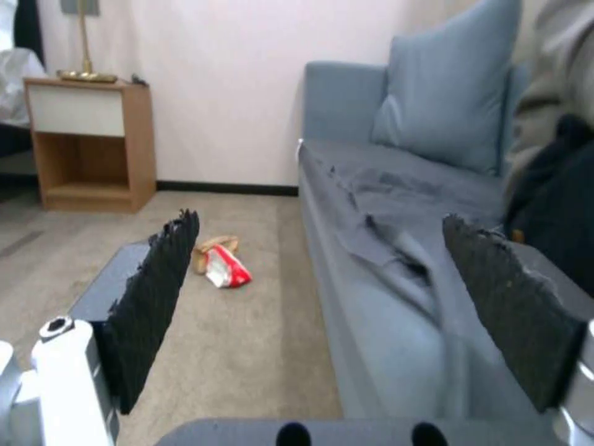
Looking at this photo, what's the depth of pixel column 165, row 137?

It's about 169 centimeters away.

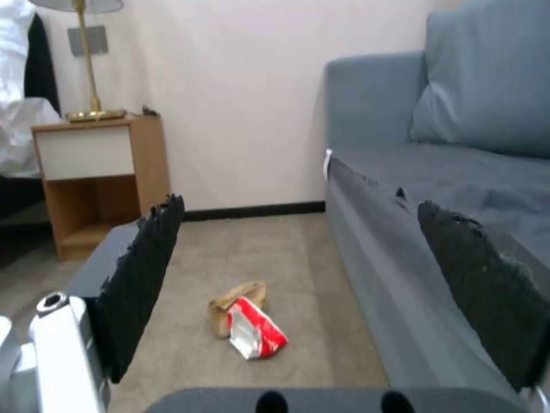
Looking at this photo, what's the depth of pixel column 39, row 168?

It's about 117 centimeters away.

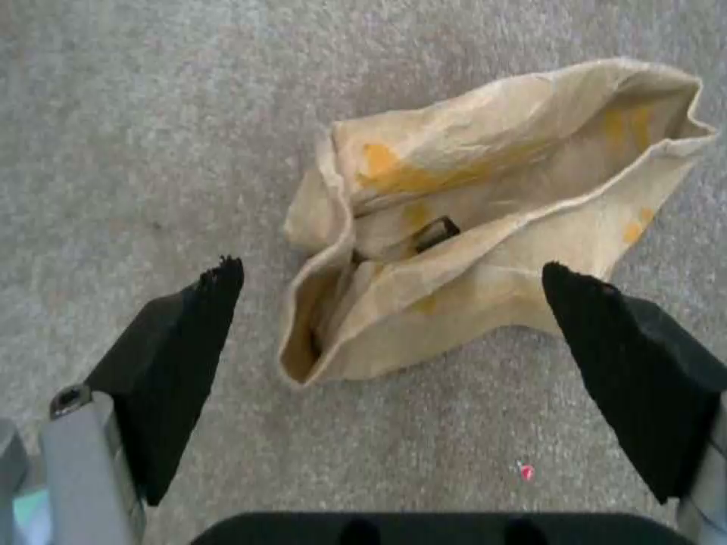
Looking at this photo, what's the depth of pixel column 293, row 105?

It's about 21 centimeters away.

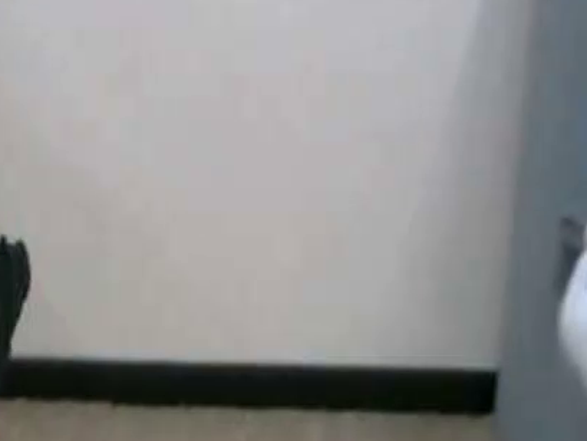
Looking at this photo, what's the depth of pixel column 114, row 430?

It's about 88 centimeters away.

